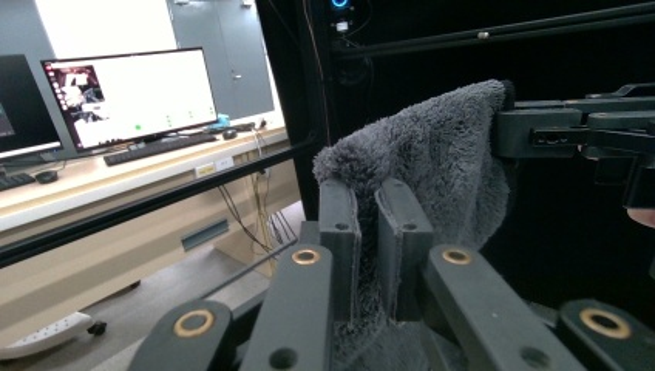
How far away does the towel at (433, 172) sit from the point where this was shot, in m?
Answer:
0.146
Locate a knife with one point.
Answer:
Not in the image
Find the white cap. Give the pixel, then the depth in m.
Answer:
Not in this picture
